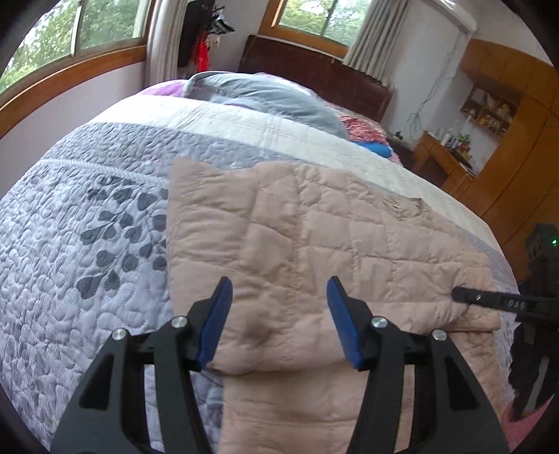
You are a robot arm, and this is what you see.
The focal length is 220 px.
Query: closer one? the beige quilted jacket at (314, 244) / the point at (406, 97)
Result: the beige quilted jacket at (314, 244)
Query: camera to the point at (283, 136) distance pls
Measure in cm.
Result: roughly 43.3 cm
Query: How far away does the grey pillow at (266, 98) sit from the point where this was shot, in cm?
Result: roughly 70.5 cm
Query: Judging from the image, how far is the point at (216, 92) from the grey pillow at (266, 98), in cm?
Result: roughly 20.0 cm
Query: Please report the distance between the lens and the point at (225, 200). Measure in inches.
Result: roughly 7.7 in
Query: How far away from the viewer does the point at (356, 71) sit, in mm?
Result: roughly 1884 mm
